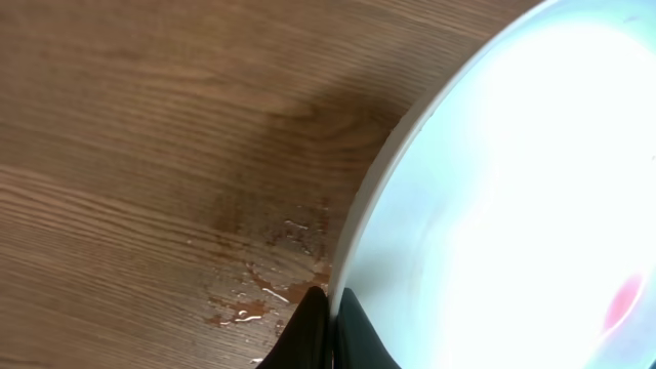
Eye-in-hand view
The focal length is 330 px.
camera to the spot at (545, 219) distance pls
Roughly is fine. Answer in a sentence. Seen from the camera, the spot at (545, 219) lies at a depth of 140 mm.
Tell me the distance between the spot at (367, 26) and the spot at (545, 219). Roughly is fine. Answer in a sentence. In the real scene, the spot at (367, 26) and the spot at (545, 219) are separated by 204 mm, point to point.
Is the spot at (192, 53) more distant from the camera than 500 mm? Nope.
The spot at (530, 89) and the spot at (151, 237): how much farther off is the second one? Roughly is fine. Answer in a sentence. The front-to-back separation from the spot at (530, 89) back to the spot at (151, 237) is 167 mm.
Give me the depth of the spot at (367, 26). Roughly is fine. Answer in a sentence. Measured from the camera, the spot at (367, 26) is 270 mm away.
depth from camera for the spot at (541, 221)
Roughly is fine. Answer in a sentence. Judging by eye, the spot at (541, 221) is 140 mm from the camera.
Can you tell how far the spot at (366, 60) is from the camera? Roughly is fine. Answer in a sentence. Relative to the camera, the spot at (366, 60) sits at a depth of 273 mm.
